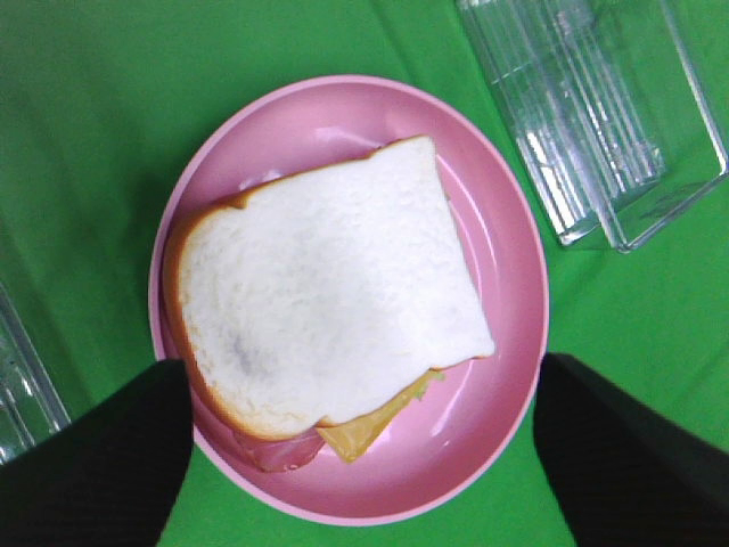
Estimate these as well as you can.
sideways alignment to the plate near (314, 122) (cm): left: 2.1
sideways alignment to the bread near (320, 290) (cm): left: 1.5
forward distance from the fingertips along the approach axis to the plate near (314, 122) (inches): 7.0
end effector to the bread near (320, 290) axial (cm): 10.5
